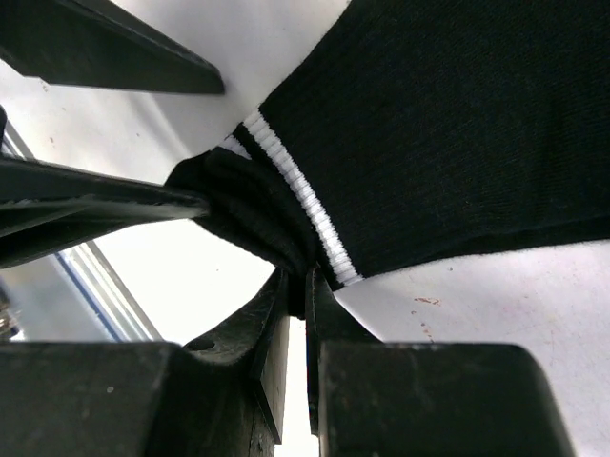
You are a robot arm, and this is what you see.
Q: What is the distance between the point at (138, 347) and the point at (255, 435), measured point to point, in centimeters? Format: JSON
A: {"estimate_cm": 4.7}
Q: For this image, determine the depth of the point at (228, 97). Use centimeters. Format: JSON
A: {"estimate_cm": 14.3}
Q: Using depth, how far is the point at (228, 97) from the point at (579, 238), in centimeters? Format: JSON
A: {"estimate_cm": 12.3}
